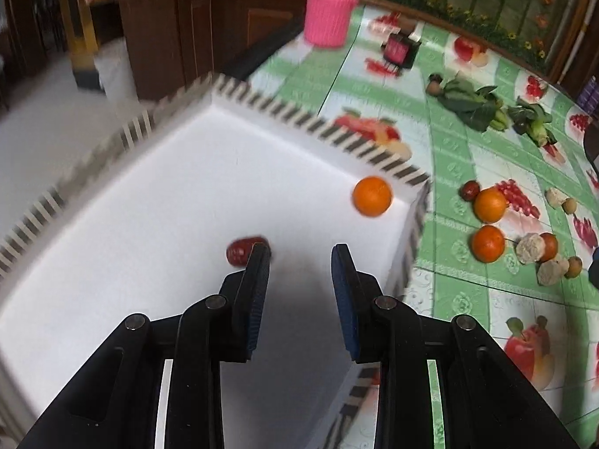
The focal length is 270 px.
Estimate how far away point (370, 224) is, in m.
0.204
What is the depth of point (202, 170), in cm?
21.1
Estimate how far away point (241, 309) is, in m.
0.078
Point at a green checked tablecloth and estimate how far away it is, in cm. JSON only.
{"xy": [457, 161], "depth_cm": 27.5}
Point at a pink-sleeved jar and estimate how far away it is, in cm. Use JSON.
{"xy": [331, 8], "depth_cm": 36.2}
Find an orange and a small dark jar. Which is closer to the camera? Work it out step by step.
Orange: at (371, 196), depth ≈ 19.7 cm
Small dark jar: at (400, 51), depth ≈ 39.5 cm
Depths: 19.7 < 39.5
Closer: orange
